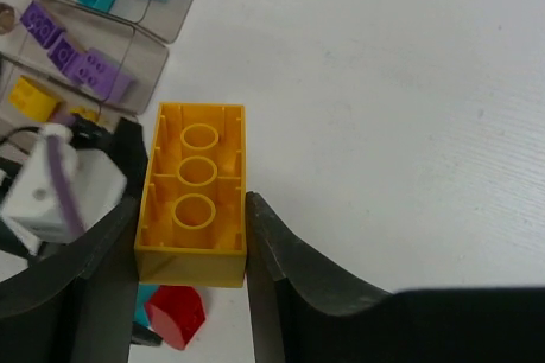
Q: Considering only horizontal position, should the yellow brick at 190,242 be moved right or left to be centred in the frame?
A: Right
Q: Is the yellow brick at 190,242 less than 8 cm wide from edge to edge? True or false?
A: True
